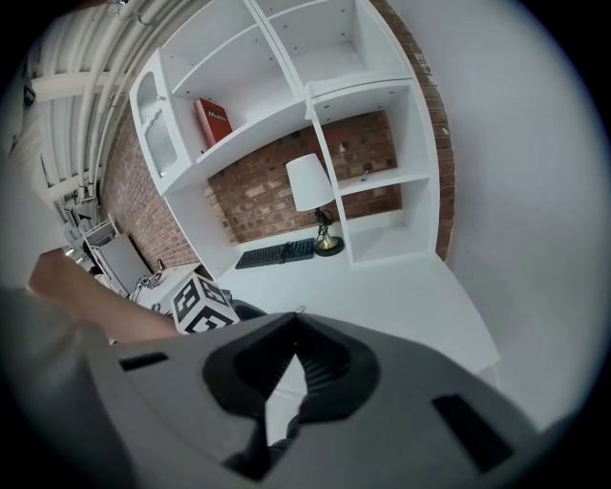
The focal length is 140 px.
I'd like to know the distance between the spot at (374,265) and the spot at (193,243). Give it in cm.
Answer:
around 80.3 cm
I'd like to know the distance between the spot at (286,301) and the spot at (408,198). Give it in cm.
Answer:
around 57.7 cm
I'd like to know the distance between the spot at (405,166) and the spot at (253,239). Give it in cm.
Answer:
around 86.8 cm
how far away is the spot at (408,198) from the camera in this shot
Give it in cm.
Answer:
around 45.7 cm
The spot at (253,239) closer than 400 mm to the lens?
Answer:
nope
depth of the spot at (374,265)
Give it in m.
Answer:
around 0.440 m
